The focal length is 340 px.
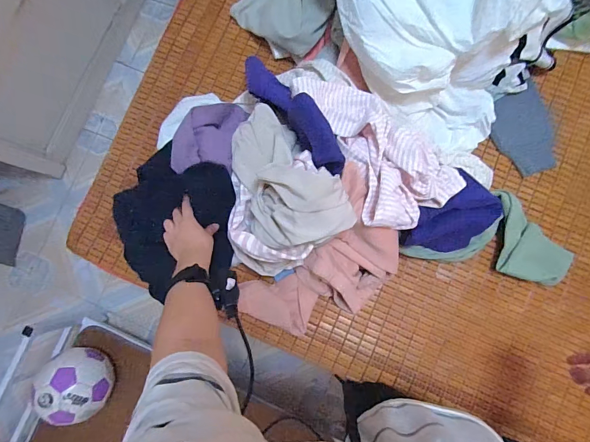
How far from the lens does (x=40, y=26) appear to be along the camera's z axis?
1.176 metres

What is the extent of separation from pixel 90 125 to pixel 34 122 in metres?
0.190

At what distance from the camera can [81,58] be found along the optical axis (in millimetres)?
1313

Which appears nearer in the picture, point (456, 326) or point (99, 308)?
point (456, 326)

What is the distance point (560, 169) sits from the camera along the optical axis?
2.515 feet

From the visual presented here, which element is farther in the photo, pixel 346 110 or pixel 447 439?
pixel 346 110

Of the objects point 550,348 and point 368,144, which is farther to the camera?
point 550,348

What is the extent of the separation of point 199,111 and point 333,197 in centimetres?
31.7

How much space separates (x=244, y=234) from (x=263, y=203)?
79mm

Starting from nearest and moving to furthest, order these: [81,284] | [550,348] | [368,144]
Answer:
[368,144] → [550,348] → [81,284]

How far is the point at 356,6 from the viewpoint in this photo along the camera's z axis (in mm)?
636

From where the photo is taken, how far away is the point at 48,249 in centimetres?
139.0

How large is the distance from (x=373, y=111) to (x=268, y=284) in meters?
0.420

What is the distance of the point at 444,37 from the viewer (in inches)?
23.95

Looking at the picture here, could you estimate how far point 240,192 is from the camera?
628 mm

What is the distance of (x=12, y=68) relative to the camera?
1.156 metres

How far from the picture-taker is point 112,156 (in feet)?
2.738

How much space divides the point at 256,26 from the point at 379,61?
34.0cm

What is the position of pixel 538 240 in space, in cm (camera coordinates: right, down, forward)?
(51.2, 4.1, 72.5)

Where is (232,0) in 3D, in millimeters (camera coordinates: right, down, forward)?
(-160, -565, 881)

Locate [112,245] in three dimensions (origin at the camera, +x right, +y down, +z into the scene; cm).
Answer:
(-43.3, 5.8, 82.0)

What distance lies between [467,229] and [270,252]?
405 mm

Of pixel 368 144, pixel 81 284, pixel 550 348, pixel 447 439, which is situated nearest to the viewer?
pixel 447 439
